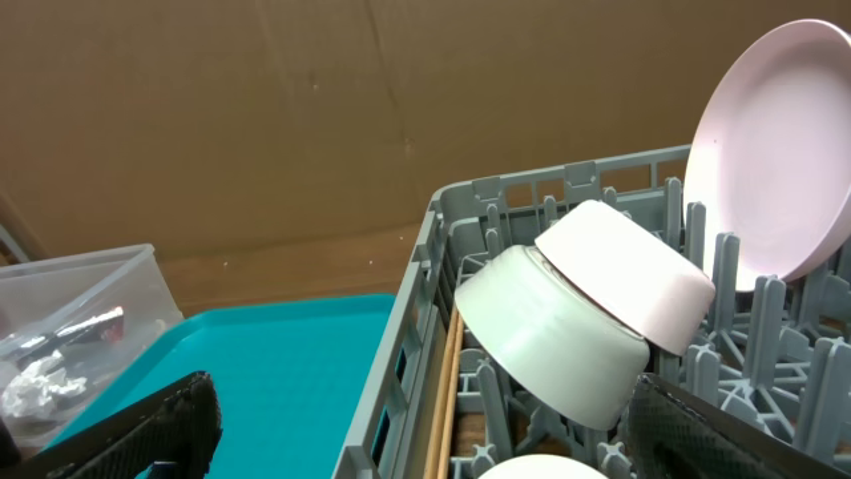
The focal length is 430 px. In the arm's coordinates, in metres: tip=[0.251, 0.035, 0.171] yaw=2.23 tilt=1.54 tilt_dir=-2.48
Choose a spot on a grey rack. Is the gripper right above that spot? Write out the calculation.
Grey rack: pixel (769, 351)
Going straight down, the gripper lands: below the image
Error right in the image ≈ 0.175 m
Error up in the image ≈ 0.125 m
Image right, in the arm's axes = (cos(yaw), sin(yaw)) = (cos(2.23), sin(2.23)) = (-0.612, 0.790)
Image up, in the arm's axes = (-sin(yaw), cos(yaw)) = (-0.790, -0.612)
Move = error right · image right + error up · image up = 0.175 · (-0.612, 0.790) + 0.125 · (-0.790, -0.612) = (-0.206, 0.062) m
Target = tip + move = (0.251, 0.035) + (-0.206, 0.062) = (0.045, 0.097) m
Distance to move = √((-0.206)² + 0.062²) = 0.215 m
Lined up (within 0.02 m)? 0.215 ≥ 0.02, so no
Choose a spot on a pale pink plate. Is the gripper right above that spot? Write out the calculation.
Pale pink plate: pixel (769, 160)
Going straight down, the gripper lands: below the image
Error right in the image ≈ 0.243 m
Error up in the image ≈ 0.235 m
Image right, in the arm's axes = (cos(yaw), sin(yaw)) = (cos(2.23), sin(2.23)) = (-0.612, 0.790)
Image up, in the arm's axes = (-sin(yaw), cos(yaw)) = (-0.790, -0.612)
Move = error right · image right + error up · image up = 0.243 · (-0.612, 0.790) + 0.235 · (-0.790, -0.612) = (-0.334, 0.048) m
Target = tip + move = (0.251, 0.035) + (-0.334, 0.048) = (-0.083, 0.083) m
Distance to move = √((-0.334)² + 0.048²) = 0.337 m
Lined up (within 0.02 m)? 0.337 ≥ 0.02, so no
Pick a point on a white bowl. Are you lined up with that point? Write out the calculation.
White bowl: pixel (633, 274)
Going straight down, the gripper lands: below the image
Error right in the image ≈ 0.105 m
Error up in the image ≈ 0.139 m
Image right, in the arm's axes = (cos(yaw), sin(yaw)) = (cos(2.23), sin(2.23)) = (-0.612, 0.790)
Image up, in the arm's axes = (-sin(yaw), cos(yaw)) = (-0.790, -0.612)
Move = error right · image right + error up · image up = 0.105 · (-0.612, 0.790) + 0.139 · (-0.790, -0.612) = (-0.174, -0.002) m
Target = tip + move = (0.251, 0.035) + (-0.174, -0.002) = (0.077, 0.033) m
Distance to move = √((-0.174)² + (-0.002)²) = 0.174 m
Lined up (within 0.02 m)? 0.174 ≥ 0.02, so no
